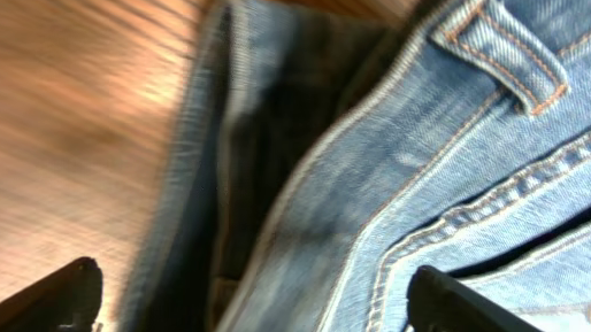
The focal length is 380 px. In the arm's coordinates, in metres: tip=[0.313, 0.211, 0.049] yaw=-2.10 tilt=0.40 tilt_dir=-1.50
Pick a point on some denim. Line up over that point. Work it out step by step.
Denim: pixel (388, 151)
Going straight down, the gripper lands at: (203, 195)
Gap right in the picture ≈ 0.039 m
Gap up in the picture ≈ 0.030 m
Picture right, in the arm's axes = (cos(yaw), sin(yaw)) = (cos(-2.10), sin(-2.10)) = (-0.505, -0.863)
Picture up, in the arm's axes = (-sin(yaw), cos(yaw)) = (0.863, -0.505)
Move = gap right × picture right + gap up × picture up = 0.039 × (-0.505, -0.863) + 0.030 × (0.863, -0.505) = (0.006, -0.049) m
New position = tip + move = (0.313, 0.211) + (0.006, -0.049) = (0.319, 0.162) m
Length of the move = √(0.006² + (-0.049)²) = 0.049 m
Lined up before moving (within 0.02 m)? 0.049 ≥ 0.02, so no
